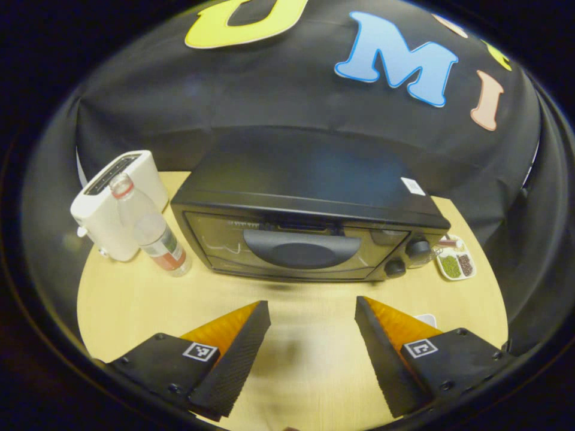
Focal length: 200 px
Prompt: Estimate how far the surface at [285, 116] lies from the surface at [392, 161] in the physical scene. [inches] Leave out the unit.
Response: 13.0

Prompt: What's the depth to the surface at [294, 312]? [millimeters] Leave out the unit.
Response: 253

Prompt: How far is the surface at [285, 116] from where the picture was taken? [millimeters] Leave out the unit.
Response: 460

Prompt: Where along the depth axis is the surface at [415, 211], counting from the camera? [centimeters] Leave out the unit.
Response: 17.7

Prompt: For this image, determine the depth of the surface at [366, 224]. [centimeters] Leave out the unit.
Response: 16.6

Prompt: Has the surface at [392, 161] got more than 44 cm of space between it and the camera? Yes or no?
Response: no

